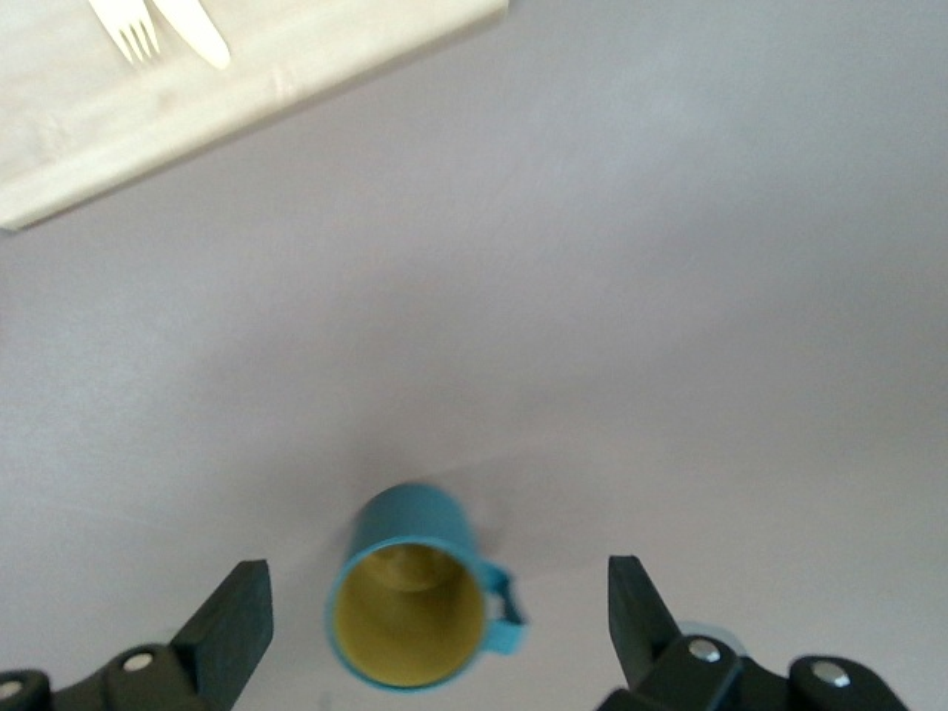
Operator: Which way should you move, and how far in each direction, so you point directly at the cup at (416,606)? (in cm) Just the number. Positive means right and down.
Robot: [-2.4, 11.1]
Operator: To line the hand up with the handle at (505,630), how far left or right, and how far up or down? (in cm) Just the number. Positive means right and down.
Robot: [2.6, 9.1]
Operator: Tell me whether the jaws would still fall short of the cup at (416,606) once pushed 10 centimetres along their axis. True or false?
Robot: True.
Operator: Advance the TCP 20 centimetres along its approach direction: would it remain short of the handle at (505,630)? True or false?
Robot: False.
